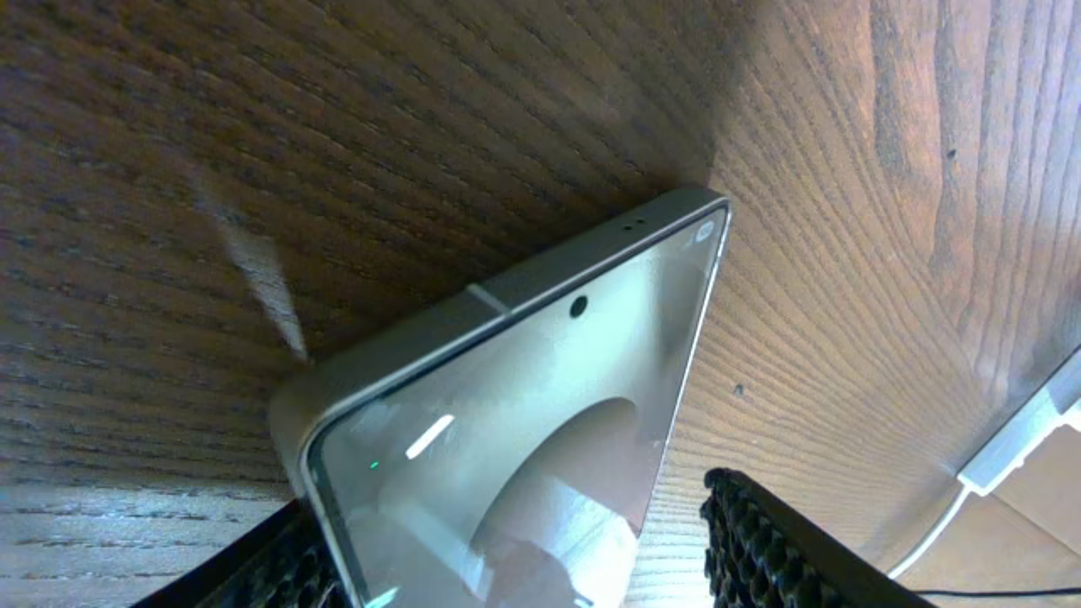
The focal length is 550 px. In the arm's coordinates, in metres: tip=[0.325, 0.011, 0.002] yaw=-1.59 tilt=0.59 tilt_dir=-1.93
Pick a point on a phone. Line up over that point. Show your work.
Phone: at (526, 389)
Where the gripper would land: (524, 476)
Offset right in the picture ≈ 0.002 m
Offset up in the picture ≈ 0.022 m
Picture right, in the arm's axes = (cos(yaw), sin(yaw)) = (cos(-1.59), sin(-1.59)) = (-0.019, -1.000)
Picture up, in the arm's axes = (-sin(yaw), cos(yaw)) = (1.000, -0.019)
Move = offset right × picture right + offset up × picture up = 0.002 × (-0.019, -1.000) + 0.022 × (1.000, -0.019) = (0.022, -0.002) m
New position = tip + move = (0.325, 0.011) + (0.022, -0.002) = (0.347, 0.009) m
Distance to move = √(0.022² + (-0.002)²) = 0.022 m
Lined up already (within 0.02 m)? 0.022 ≥ 0.02, so no
